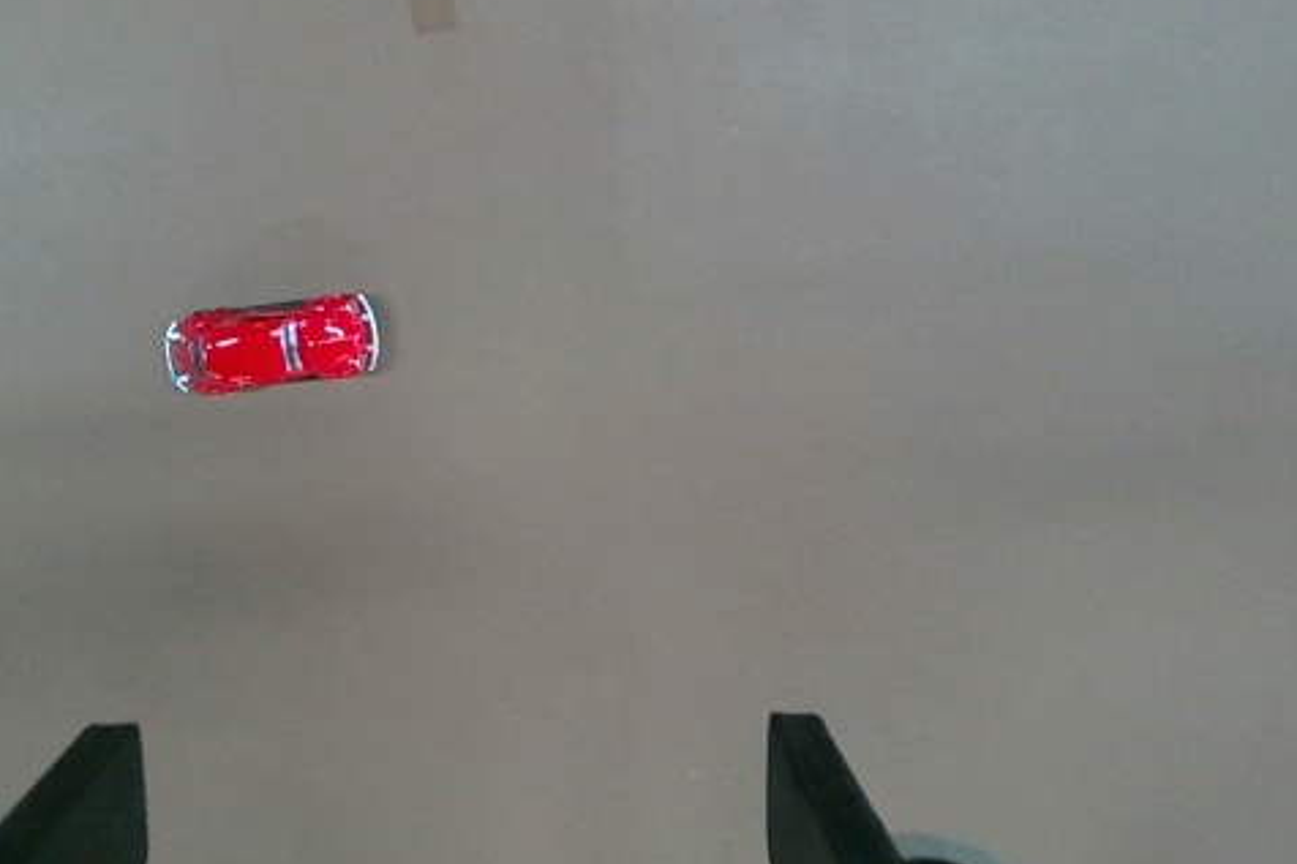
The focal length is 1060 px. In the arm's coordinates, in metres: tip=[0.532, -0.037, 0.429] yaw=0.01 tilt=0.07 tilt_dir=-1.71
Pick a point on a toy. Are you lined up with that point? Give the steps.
Toy: at (273, 347)
Going straight down, the gripper lands at: (519, 325)
Gap right in the picture ~ -0.132 m
Gap up in the picture ~ -0.005 m
Picture right, in the arm's axes = (cos(yaw), sin(yaw)) = (cos(0.01), sin(0.01)) = (1.000, 0.010)
Picture up, in the arm's axes = (-sin(yaw), cos(yaw)) = (-0.010, 1.000)
Move = gap right * picture right + gap up * picture up = -0.132 * (1.000, 0.010) + (-0.005) * (-0.010, 1.000) = (-0.132, -0.006) m
Target = tip + move = (0.532, -0.037) + (-0.132, -0.006) = (0.400, -0.043) m
Length of the move = sqrt((-0.132)**2 + (-0.006)**2) = 0.132 m
Lined up (within 0.02 m)? 0.132 >= 0.02, so no
